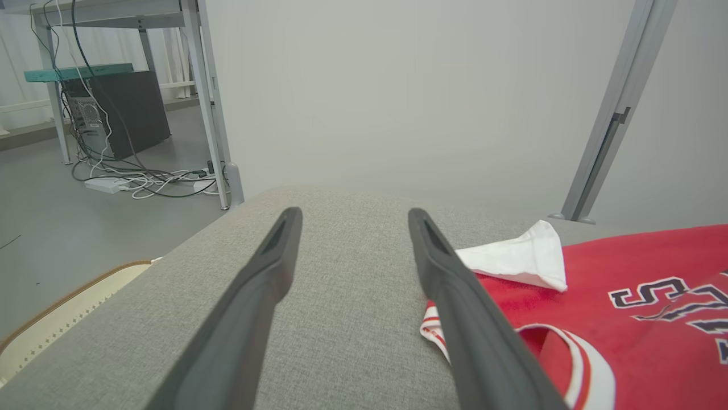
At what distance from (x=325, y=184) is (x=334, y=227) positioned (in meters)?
0.49

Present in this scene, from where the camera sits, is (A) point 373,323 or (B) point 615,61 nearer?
(A) point 373,323

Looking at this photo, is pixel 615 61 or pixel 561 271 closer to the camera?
pixel 561 271

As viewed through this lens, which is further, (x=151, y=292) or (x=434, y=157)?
(x=434, y=157)

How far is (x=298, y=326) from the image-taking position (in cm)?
23.3

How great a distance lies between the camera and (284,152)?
838 millimetres

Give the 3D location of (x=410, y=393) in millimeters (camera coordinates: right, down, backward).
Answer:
(32, 133, -188)

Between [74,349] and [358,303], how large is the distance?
234 millimetres

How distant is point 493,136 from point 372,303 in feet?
1.78

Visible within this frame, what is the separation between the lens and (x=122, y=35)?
2.34m

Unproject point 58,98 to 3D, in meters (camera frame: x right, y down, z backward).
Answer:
(-1.617, -0.531, -1.370)

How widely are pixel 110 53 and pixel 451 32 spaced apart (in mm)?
3101

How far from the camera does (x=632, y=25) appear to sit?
0.49 metres

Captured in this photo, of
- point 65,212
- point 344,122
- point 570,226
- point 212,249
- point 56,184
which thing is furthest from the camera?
point 56,184

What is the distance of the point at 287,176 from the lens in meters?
0.87

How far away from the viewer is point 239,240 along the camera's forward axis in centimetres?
34.2

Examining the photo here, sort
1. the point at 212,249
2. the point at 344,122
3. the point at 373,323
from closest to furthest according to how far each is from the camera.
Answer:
1. the point at 373,323
2. the point at 212,249
3. the point at 344,122

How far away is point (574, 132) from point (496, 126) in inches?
6.35

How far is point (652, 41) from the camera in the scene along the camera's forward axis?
1.597 feet

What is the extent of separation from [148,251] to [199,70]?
2.032 ft

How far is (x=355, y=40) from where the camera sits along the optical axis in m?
0.64

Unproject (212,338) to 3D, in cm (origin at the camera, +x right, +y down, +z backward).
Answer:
(-3.3, 3.0, -5.9)

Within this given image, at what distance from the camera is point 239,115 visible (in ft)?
2.72
